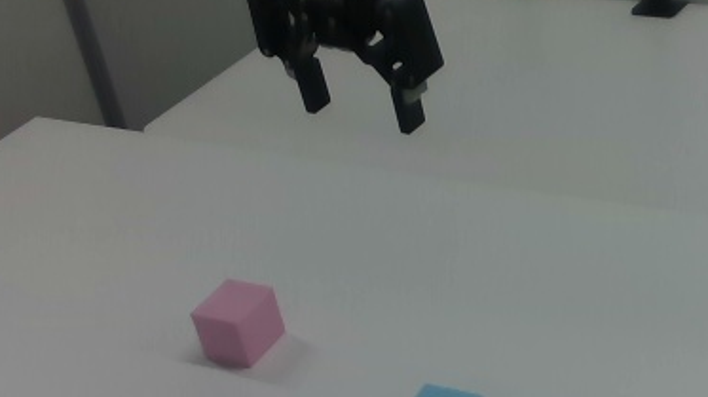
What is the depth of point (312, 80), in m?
0.848
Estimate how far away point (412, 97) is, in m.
0.789
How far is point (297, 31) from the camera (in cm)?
80.0
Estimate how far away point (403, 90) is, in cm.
78.7
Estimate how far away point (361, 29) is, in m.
0.771
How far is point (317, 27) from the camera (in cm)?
79.3
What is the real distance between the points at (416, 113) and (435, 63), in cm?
4.0
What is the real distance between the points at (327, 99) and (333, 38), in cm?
8.2
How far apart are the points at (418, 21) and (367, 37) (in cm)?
4.2
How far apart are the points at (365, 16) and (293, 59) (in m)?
0.092
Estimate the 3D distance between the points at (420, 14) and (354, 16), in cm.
4.6
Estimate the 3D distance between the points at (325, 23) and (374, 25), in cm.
3.3
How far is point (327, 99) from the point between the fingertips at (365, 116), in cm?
4.4
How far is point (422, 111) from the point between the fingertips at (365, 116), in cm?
5.6
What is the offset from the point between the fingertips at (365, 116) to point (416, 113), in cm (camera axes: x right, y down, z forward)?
4.0, 0.2, -4.3
